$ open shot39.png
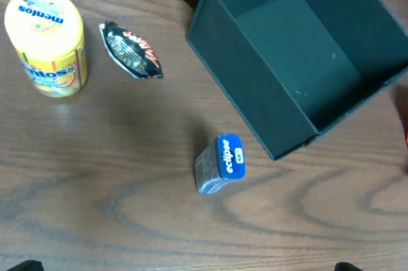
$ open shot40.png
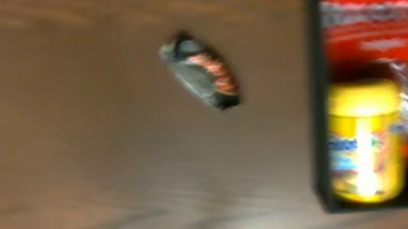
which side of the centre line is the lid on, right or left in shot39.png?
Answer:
Left.
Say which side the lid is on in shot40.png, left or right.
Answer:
Right.
